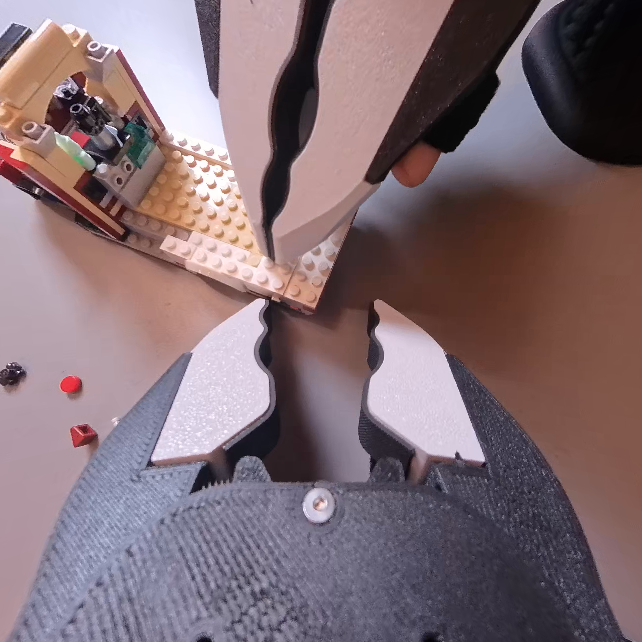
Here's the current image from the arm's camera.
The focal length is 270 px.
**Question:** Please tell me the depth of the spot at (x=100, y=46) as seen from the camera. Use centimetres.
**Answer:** 10.3 centimetres.

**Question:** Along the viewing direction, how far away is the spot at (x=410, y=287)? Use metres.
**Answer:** 0.151 metres.

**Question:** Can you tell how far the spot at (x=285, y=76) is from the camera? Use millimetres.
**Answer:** 78 millimetres.

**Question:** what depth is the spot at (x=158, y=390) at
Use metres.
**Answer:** 0.077 metres.

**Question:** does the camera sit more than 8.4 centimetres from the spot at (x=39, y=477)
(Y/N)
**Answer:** Y.

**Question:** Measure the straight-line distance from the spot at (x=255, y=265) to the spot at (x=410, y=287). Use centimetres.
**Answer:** 8.4 centimetres.

